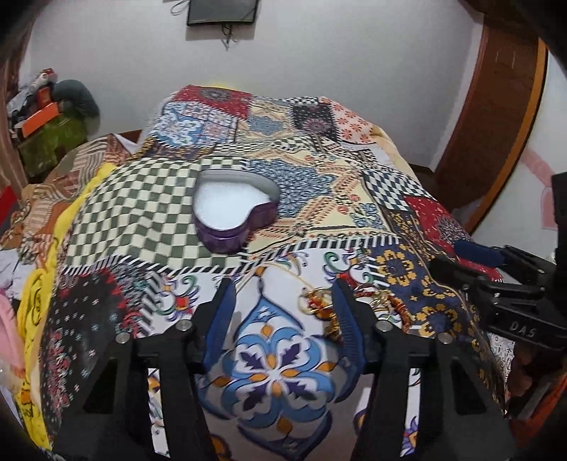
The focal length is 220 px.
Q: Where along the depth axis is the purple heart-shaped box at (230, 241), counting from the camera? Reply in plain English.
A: 7.9 in from the camera.
